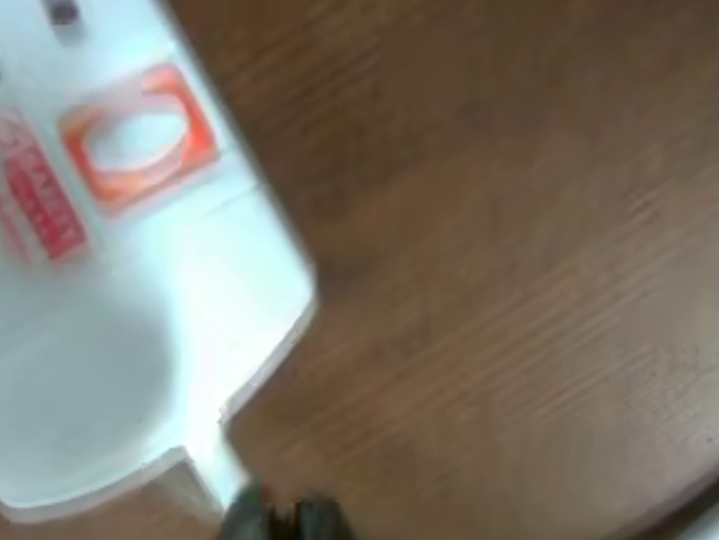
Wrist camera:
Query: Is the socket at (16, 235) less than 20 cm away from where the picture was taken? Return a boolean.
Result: true
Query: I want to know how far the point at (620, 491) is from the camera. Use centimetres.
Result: 16.3 cm
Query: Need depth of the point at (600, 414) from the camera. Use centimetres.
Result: 16.1 cm
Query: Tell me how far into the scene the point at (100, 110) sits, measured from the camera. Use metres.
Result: 0.128 m
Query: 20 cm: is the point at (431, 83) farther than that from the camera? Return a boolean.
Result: false
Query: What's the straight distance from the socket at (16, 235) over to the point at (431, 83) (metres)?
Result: 0.080 m
